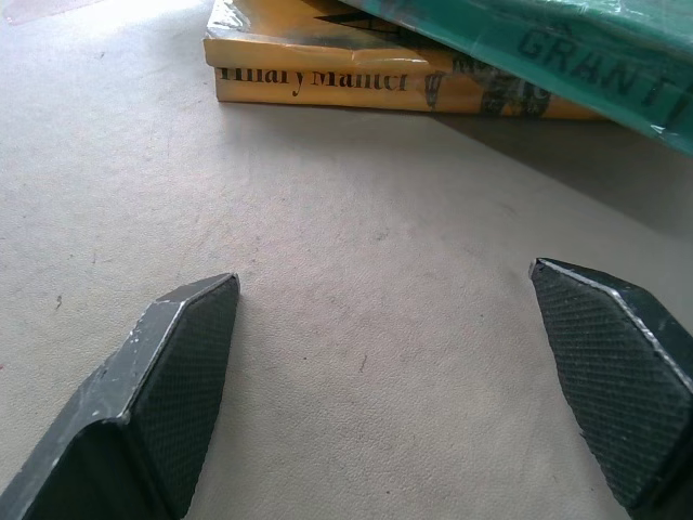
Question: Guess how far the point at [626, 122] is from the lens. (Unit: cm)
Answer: Seen from the camera, the point at [626, 122] lies at a depth of 11.0 centimetres.

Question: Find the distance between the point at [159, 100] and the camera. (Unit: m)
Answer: The point at [159, 100] has a depth from the camera of 0.147 metres.

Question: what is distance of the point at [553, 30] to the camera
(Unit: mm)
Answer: The distance from the camera to the point at [553, 30] is 107 millimetres.

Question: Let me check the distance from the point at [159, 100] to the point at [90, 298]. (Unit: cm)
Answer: From the point at [159, 100] to the point at [90, 298] it is 8.1 centimetres.

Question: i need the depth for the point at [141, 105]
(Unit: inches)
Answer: In camera coordinates, the point at [141, 105] has a depth of 5.7 inches.

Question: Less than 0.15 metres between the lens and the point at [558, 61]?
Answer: yes

